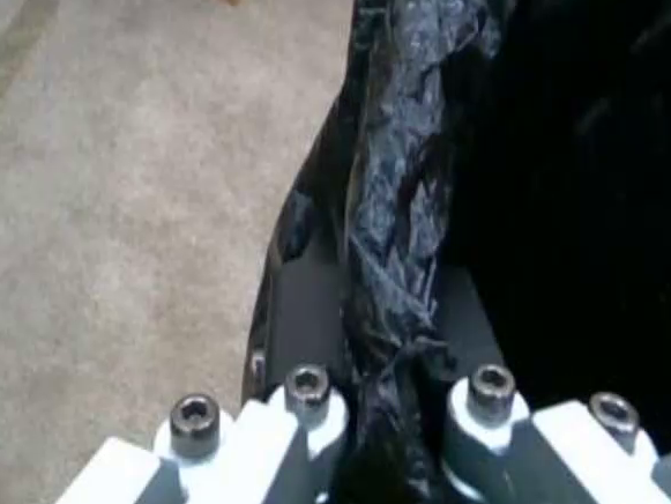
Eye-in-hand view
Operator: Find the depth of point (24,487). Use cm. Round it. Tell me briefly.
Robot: The camera sees point (24,487) at a depth of 41 cm.
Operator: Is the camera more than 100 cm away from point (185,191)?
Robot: No.
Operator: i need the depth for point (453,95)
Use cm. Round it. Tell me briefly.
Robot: From where the picture was taken, point (453,95) is about 12 cm away.
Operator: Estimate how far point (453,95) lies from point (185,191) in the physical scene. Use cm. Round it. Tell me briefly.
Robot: The straight-line distance between point (185,191) and point (453,95) is 61 cm.
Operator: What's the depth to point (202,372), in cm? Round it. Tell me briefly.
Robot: Measured from the camera, point (202,372) is 54 cm away.
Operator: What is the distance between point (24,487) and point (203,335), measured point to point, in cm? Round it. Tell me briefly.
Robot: The segment joining point (24,487) and point (203,335) has a length of 20 cm.
